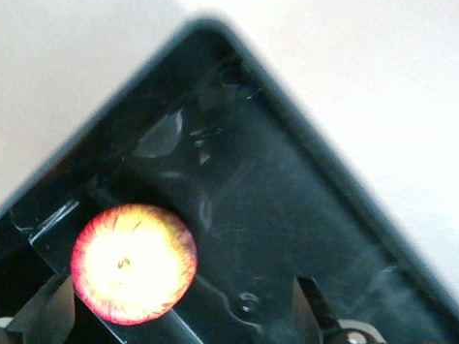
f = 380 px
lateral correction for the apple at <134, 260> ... Left 3.0 centimetres.
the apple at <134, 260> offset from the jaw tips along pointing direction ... 4.4 centimetres.
